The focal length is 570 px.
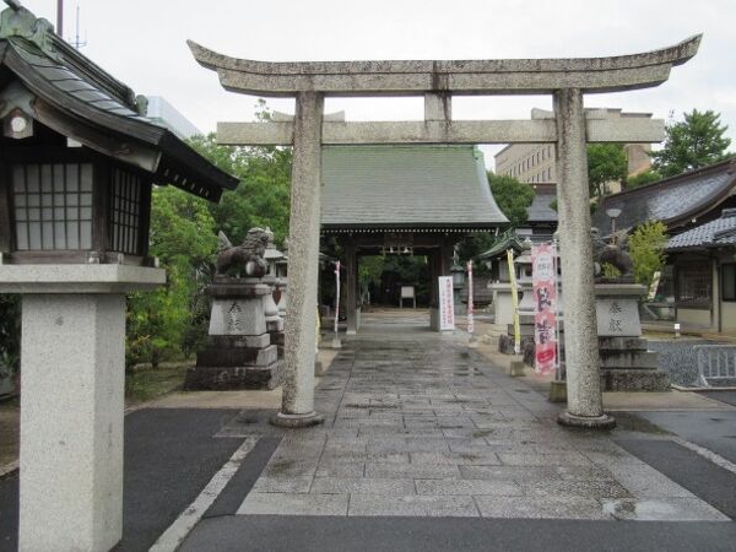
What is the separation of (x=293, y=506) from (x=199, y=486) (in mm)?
1078

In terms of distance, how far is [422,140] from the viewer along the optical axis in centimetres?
749

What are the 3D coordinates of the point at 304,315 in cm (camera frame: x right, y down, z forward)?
(-82, 52, 742)

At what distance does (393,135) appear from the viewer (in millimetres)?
7478

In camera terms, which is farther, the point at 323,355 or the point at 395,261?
the point at 395,261

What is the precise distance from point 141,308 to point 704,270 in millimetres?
22027

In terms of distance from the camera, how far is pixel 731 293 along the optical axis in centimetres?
2149

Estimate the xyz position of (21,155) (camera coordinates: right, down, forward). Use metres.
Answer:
(-2.24, -0.78, 3.66)

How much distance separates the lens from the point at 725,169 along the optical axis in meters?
26.0

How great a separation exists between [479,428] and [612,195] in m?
32.7

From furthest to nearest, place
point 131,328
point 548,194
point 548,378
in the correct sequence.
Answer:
point 548,194, point 548,378, point 131,328

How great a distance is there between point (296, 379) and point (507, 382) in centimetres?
546

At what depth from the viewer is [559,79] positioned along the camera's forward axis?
735 centimetres

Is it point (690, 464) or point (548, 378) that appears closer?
point (690, 464)

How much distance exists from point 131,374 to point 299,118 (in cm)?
558

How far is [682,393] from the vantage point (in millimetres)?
10018

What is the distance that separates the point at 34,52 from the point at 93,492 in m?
2.81

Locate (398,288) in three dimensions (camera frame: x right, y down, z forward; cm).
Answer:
(238, 102, 4550)

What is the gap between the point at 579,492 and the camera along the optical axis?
201 inches

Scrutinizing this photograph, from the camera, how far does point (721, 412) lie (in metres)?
8.53

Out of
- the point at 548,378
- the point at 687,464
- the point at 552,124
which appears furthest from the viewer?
the point at 548,378

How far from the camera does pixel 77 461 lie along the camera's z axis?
141 inches

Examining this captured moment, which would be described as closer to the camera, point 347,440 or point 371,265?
point 347,440
